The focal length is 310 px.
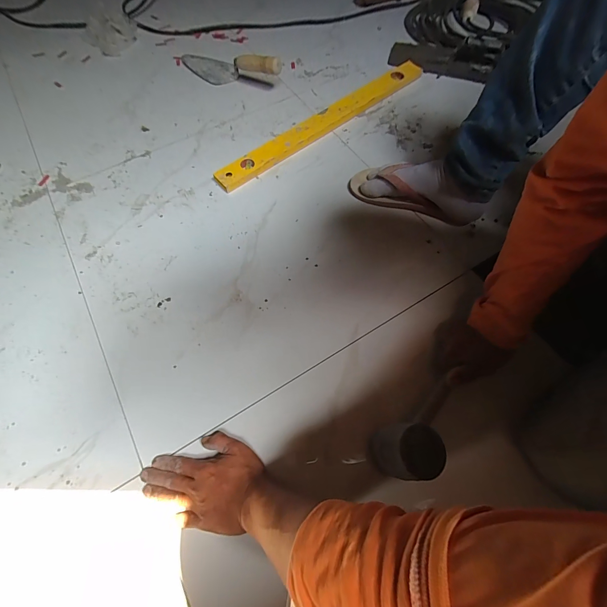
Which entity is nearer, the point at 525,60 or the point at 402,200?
the point at 525,60

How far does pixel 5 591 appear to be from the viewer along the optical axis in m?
0.366

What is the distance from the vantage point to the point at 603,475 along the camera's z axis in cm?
31.5

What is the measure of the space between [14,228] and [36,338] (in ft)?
0.889

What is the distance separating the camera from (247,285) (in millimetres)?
535

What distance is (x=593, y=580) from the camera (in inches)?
4.55

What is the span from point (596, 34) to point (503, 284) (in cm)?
28.6

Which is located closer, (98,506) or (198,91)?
(98,506)

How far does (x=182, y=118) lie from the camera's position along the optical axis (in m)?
0.750

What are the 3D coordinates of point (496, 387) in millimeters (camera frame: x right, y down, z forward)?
(271, 119, 433)

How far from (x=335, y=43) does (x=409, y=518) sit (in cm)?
111.6

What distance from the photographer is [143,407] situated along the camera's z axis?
0.454 m

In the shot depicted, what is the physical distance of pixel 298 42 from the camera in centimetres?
100.8

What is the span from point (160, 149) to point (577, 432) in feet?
2.883

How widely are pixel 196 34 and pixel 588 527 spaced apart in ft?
4.330

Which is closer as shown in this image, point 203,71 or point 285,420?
point 285,420

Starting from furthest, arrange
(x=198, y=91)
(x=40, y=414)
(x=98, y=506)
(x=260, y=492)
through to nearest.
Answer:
(x=198, y=91)
(x=40, y=414)
(x=98, y=506)
(x=260, y=492)

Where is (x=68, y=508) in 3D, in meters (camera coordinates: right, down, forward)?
(-0.304, 0.266, 0.399)

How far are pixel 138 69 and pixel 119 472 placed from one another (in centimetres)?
99.7

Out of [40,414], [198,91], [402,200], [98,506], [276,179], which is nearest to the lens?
[98,506]

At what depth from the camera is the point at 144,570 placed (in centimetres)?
37.3

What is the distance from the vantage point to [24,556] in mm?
381

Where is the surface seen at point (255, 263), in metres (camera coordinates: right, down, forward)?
(-0.086, -0.072, 0.555)
